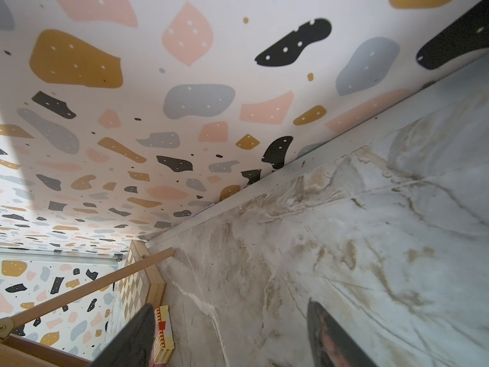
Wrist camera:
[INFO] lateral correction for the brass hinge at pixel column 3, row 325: left
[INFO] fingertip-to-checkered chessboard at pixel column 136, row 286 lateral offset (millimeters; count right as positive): -193
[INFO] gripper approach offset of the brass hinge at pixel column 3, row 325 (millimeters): 93
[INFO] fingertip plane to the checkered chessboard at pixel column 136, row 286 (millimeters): 245
